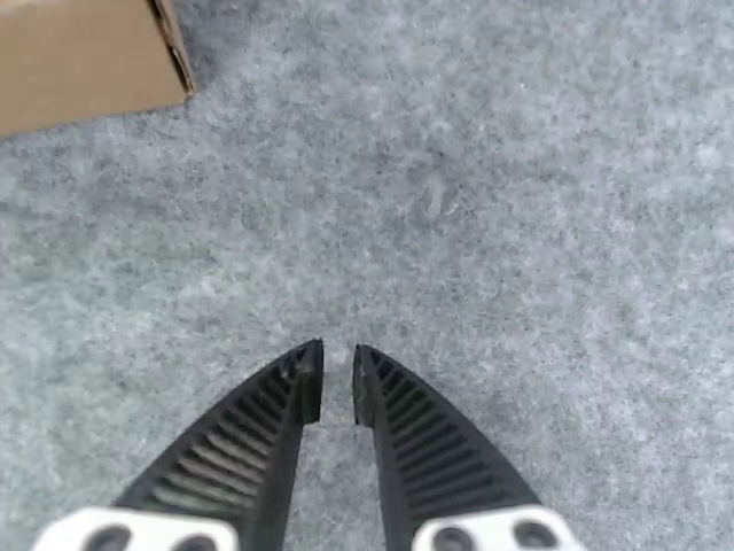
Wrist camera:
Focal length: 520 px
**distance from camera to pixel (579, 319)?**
211 millimetres.

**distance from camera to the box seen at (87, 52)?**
154 millimetres.

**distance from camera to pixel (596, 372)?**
209 millimetres.

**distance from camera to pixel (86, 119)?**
191 millimetres.

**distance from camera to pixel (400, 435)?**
102 millimetres.

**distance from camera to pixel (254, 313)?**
196 millimetres.

